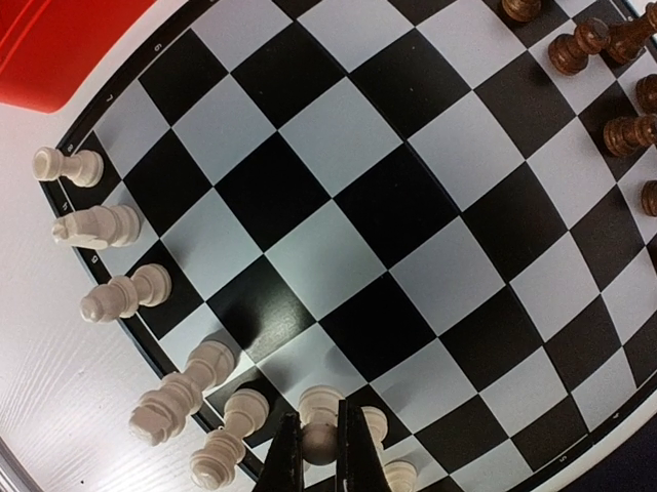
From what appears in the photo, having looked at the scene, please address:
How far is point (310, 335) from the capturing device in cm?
12.8

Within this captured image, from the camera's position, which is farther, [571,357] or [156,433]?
[571,357]

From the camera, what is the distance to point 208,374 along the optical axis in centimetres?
11.8

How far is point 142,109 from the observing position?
128 millimetres

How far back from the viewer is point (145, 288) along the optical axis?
12.0 cm

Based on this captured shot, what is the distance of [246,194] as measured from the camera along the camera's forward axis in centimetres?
12.5

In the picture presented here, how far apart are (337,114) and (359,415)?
0.097 metres

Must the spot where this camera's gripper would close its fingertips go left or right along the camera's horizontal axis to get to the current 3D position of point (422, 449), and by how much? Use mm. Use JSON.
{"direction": "right", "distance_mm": 43}

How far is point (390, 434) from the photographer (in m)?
0.129

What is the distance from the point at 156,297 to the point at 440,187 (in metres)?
0.113

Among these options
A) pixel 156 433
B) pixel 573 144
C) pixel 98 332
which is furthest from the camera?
pixel 98 332

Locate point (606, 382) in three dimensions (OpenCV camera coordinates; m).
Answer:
(0.127, 0.061, 0.114)

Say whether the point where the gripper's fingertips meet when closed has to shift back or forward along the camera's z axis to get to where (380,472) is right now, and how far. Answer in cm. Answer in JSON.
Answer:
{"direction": "back", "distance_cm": 3.1}

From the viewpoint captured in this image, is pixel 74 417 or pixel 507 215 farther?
pixel 74 417

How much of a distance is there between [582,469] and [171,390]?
215 mm

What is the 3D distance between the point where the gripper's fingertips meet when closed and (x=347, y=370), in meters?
0.036

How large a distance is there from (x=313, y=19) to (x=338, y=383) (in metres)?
0.139

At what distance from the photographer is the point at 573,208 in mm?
109

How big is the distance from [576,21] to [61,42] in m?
0.228

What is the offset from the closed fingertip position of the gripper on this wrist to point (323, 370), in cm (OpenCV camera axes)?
(0.2, -0.5, 3.6)

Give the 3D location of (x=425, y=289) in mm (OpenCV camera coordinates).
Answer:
(37, 15, 120)

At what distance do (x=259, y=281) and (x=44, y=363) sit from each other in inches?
6.86

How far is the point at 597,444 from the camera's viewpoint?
0.131 m

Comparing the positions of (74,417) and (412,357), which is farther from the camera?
(74,417)

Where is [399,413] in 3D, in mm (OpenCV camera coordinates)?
(31, 66, 127)

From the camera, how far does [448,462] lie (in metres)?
0.127

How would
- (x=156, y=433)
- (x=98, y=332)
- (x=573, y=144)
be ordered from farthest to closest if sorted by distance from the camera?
(x=98, y=332), (x=573, y=144), (x=156, y=433)
